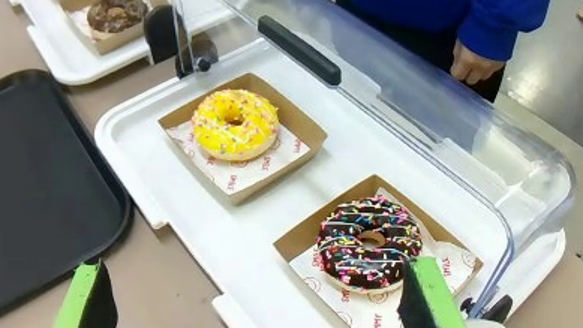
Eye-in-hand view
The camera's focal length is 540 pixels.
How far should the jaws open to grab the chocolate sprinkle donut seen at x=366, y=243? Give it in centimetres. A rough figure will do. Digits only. 9
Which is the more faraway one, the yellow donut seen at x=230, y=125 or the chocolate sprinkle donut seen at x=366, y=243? yellow donut
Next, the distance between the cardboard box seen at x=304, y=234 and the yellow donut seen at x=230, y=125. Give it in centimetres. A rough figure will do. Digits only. 16
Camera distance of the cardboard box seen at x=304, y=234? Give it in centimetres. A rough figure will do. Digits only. 49
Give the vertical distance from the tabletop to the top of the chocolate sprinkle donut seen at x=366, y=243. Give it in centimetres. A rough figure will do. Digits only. 4
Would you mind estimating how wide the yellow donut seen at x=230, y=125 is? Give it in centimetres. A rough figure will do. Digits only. 9
